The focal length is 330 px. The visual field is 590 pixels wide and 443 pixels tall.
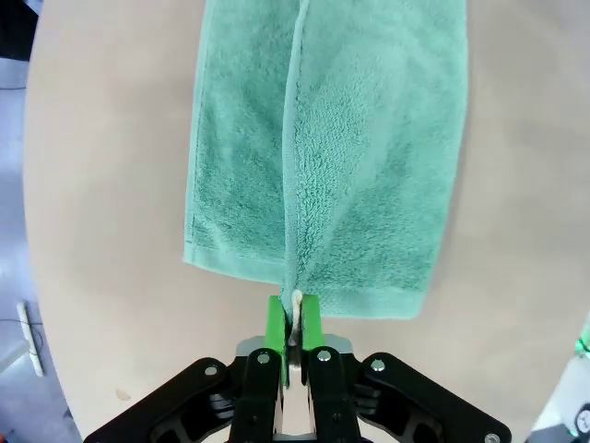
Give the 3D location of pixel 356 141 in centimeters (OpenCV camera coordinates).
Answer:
(3.9, -5.4, 20.6)

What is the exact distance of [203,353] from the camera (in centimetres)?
28.0

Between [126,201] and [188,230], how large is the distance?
0.196 ft

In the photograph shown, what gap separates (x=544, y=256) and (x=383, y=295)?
0.526ft

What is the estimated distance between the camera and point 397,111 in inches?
8.01

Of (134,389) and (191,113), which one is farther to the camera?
(134,389)

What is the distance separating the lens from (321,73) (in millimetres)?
202

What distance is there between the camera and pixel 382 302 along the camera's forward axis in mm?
234

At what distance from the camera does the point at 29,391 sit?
154.5cm

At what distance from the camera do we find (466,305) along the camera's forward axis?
0.253m

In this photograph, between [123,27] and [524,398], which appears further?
[524,398]

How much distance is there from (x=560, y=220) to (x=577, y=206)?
2.6cm

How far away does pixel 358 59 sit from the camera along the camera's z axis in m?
0.195

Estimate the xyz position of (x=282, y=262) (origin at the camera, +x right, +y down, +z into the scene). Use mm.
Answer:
(-9, 27, 252)

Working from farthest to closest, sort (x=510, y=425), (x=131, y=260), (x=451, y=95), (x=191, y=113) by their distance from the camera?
(x=510, y=425)
(x=131, y=260)
(x=191, y=113)
(x=451, y=95)

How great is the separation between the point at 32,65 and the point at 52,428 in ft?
8.536

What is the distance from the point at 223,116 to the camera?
9.02 inches

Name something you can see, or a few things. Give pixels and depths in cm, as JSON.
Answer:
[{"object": "towel", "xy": [323, 149], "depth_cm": 21.0}]
